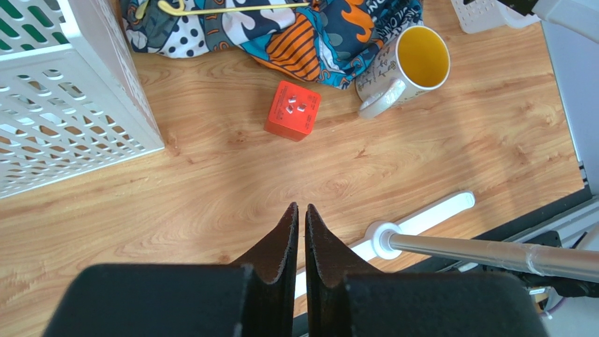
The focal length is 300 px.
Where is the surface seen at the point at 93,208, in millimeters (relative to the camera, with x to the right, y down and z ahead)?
(-263, 47, 377)

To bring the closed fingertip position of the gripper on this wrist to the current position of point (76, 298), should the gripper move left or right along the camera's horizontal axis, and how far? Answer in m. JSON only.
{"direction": "left", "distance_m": 0.023}

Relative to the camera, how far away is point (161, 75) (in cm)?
41.2

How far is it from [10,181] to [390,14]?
0.509m

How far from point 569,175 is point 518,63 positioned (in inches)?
10.51

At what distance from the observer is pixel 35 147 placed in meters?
0.236

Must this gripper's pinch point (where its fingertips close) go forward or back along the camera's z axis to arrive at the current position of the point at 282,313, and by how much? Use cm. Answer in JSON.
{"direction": "back", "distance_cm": 9.8}

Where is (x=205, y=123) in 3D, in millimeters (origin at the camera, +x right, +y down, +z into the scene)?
(-138, -67, 426)

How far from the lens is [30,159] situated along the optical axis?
0.863 ft

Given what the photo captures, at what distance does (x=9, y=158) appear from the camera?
0.794ft

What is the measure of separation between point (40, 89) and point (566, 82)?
88.6 centimetres

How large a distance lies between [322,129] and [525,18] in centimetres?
38.0

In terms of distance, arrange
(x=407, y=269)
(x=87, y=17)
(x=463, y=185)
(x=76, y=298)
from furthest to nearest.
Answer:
(x=463, y=185) > (x=407, y=269) > (x=87, y=17) > (x=76, y=298)

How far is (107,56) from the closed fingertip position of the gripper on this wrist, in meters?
0.154

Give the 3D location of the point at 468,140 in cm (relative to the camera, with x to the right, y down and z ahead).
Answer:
(31.0, -5.8, 56.7)

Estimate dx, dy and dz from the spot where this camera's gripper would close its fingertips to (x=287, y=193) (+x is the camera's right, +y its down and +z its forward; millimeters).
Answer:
(-23, 13, 305)

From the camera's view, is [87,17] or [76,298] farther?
[87,17]

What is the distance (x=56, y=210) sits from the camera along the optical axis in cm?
36.5

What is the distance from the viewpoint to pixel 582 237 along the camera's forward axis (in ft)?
1.455

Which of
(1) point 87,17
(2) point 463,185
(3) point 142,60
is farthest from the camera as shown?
(2) point 463,185

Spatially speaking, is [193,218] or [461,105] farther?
[461,105]

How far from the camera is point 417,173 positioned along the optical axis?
1.729ft

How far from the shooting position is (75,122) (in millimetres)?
223

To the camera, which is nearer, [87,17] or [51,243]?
[87,17]

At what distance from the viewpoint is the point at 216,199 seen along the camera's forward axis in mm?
423

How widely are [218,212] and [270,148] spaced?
11.7cm

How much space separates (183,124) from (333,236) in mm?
370
